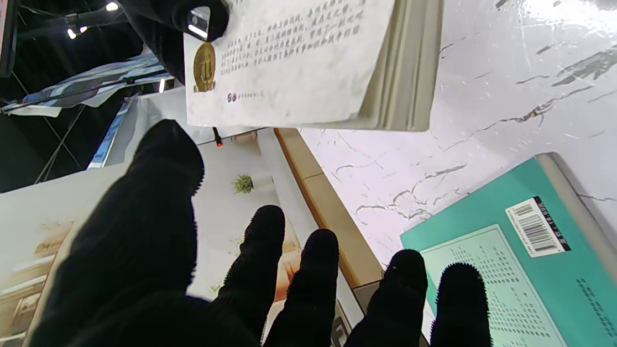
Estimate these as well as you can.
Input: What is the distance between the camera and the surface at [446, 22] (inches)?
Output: 8 in
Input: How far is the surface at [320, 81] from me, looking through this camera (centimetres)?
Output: 9 cm
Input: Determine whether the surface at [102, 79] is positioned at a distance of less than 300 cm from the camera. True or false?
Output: True
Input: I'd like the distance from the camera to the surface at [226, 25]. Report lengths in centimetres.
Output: 15 cm
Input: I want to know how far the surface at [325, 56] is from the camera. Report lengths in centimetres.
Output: 9 cm
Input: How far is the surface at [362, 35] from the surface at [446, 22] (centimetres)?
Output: 15 cm
